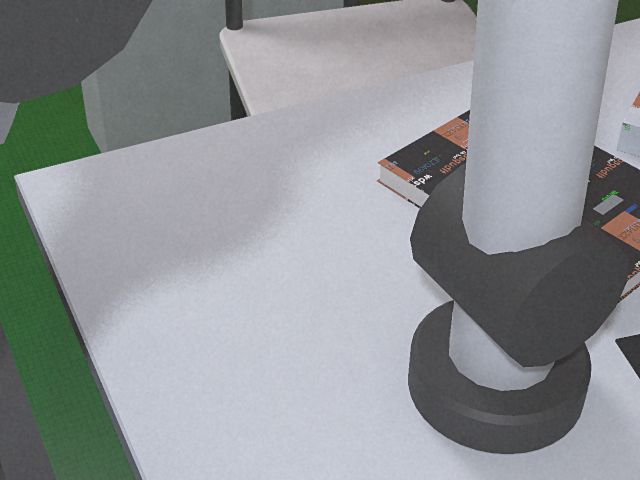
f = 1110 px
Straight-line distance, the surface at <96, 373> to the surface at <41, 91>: 0.42 m.
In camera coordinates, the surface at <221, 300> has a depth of 0.78 m.
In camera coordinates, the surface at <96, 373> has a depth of 0.74 m.
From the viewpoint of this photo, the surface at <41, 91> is 0.34 m away.
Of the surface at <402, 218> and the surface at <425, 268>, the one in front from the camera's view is the surface at <425, 268>.
